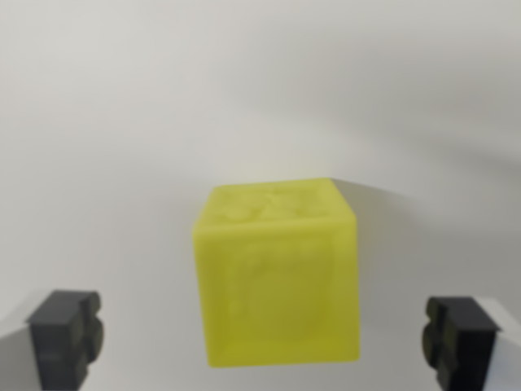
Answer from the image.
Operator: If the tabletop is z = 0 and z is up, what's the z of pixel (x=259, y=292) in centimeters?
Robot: 5.1 centimetres
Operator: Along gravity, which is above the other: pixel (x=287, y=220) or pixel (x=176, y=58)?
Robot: Pixel (x=287, y=220)
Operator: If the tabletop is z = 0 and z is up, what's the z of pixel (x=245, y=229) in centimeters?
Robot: 4.9 centimetres
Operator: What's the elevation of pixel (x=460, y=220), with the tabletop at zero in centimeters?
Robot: 0.0 centimetres
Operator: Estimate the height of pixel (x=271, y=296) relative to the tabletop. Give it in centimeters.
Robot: 5.1 centimetres
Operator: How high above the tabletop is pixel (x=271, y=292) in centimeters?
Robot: 5.1 centimetres
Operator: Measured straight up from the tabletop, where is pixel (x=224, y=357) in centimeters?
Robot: 5.1 centimetres
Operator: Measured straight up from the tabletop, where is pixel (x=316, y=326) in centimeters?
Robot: 5.1 centimetres
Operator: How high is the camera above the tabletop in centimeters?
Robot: 17.7 centimetres
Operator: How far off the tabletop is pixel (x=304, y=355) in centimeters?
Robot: 5.1 centimetres
